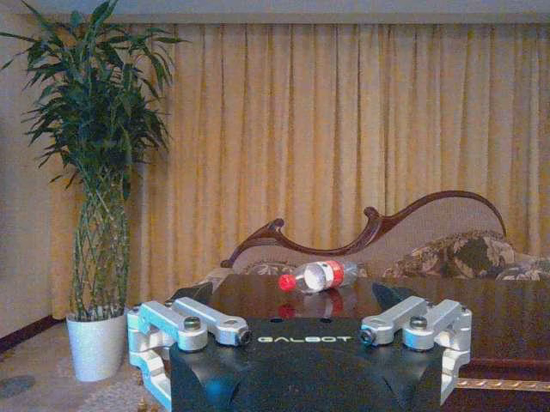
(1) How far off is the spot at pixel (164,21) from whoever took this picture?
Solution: about 2501 millimetres
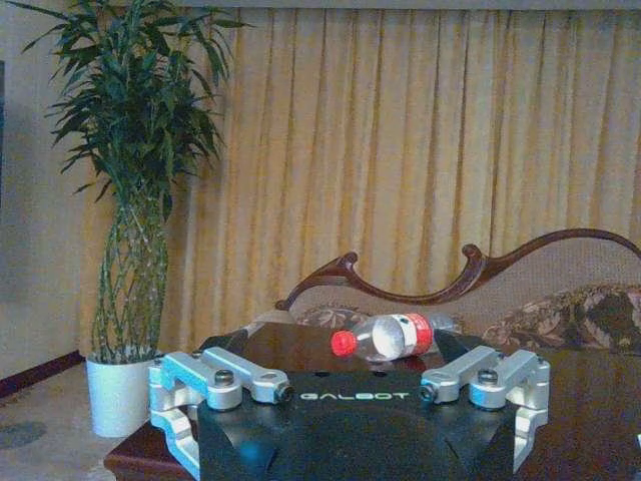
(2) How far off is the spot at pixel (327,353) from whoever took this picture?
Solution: about 566 millimetres
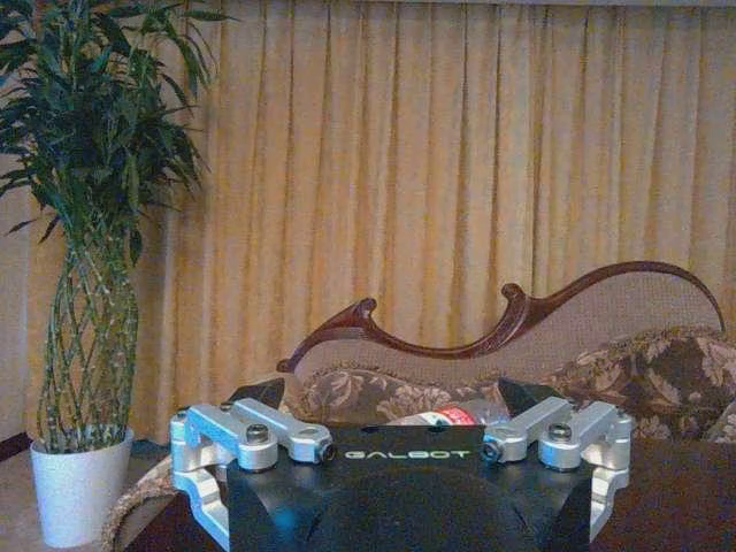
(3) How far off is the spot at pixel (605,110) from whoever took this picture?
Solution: about 2249 millimetres
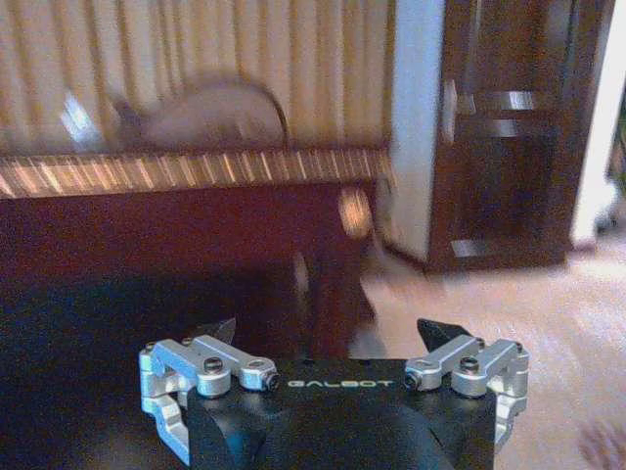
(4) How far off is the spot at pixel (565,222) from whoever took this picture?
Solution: about 2137 millimetres
